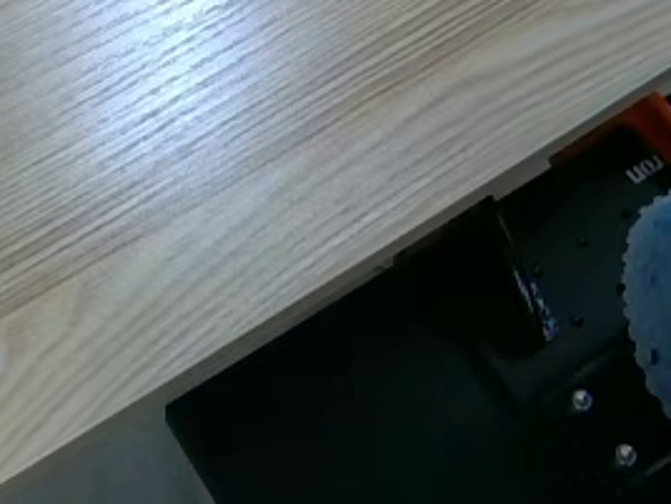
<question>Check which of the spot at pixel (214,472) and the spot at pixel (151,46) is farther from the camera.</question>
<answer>spot at pixel (214,472)</answer>
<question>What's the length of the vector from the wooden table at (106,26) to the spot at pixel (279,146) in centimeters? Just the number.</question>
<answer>6</answer>
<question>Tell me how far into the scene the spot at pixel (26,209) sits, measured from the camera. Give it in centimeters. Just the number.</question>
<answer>26</answer>
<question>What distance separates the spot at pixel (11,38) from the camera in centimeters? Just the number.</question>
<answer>28</answer>
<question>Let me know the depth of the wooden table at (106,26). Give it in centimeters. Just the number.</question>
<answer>28</answer>
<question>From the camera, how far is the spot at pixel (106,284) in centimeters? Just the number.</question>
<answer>26</answer>
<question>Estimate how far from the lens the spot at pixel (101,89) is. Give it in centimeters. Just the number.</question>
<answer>28</answer>
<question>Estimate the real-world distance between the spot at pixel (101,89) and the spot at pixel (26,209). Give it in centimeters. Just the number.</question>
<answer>4</answer>
